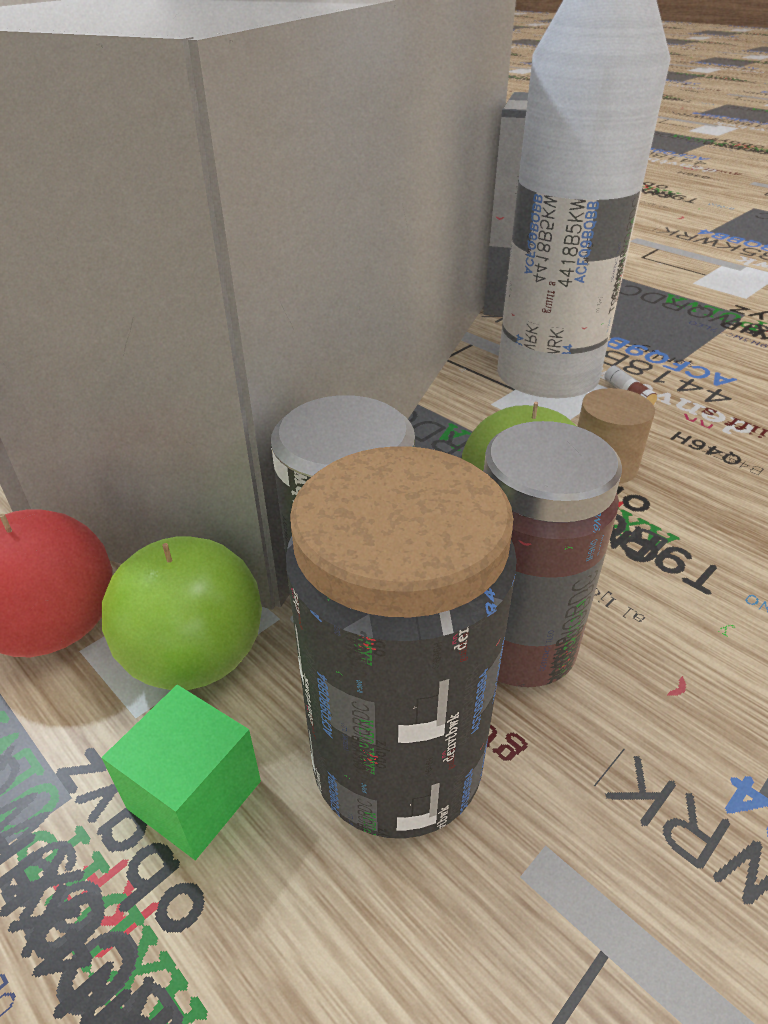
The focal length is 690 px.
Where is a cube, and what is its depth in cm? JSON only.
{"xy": [184, 769], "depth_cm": 27.3}
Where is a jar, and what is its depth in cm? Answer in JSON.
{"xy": [400, 631], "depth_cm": 20.7}
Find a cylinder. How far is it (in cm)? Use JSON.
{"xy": [619, 424], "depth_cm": 45.1}
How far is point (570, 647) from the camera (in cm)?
33.5
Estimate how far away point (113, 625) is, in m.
0.316
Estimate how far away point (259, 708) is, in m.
0.343
